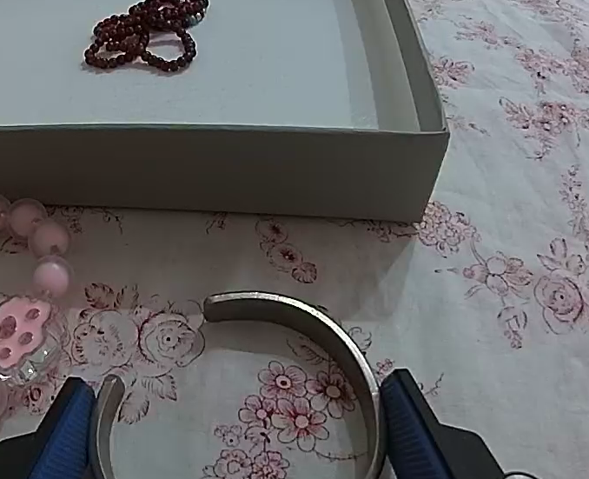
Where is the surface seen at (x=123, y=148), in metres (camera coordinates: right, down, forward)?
(-0.045, -0.024, 0.135)

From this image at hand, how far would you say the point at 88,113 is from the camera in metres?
0.186

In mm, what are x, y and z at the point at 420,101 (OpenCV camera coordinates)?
(40, -43, 161)

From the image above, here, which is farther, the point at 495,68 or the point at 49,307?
the point at 495,68

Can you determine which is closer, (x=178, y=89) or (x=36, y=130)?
(x=36, y=130)

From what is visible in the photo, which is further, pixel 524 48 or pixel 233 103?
pixel 524 48

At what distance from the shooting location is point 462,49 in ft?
0.773

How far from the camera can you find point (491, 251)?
0.157 metres

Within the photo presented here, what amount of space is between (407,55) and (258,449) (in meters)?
0.138

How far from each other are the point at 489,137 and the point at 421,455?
0.454 ft

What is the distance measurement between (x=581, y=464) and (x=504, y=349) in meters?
0.039

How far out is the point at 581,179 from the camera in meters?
0.183

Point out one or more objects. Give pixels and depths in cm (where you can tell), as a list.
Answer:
- grey shallow box (67, 186): 14.7 cm
- silver cuff bangle (241, 425)
- dark red bead bracelet (149, 31)

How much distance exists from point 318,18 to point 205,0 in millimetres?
54

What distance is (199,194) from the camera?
15.0cm

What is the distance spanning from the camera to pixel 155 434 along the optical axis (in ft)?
0.381

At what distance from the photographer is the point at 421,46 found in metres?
0.164

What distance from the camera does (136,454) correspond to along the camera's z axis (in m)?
0.112
